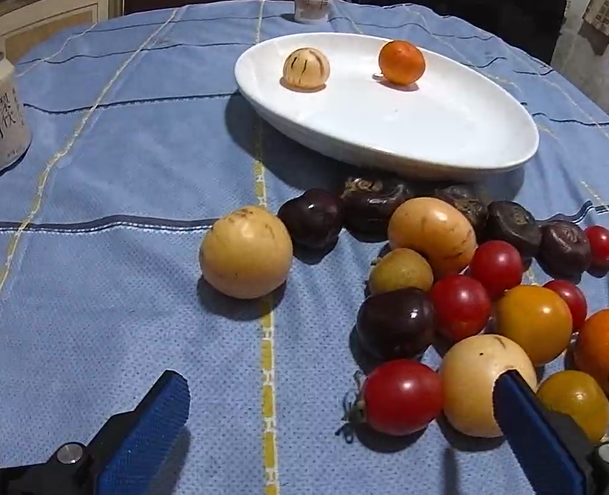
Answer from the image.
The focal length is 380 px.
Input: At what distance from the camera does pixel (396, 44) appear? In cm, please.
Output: 31.9 centimetres.
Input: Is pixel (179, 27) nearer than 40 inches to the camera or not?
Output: Yes.
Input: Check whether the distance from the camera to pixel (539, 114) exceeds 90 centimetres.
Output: No.
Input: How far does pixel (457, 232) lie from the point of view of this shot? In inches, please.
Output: 6.4 inches.
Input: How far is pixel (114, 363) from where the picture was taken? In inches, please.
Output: 5.6 inches.
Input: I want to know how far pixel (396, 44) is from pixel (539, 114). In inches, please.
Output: 8.2 inches.
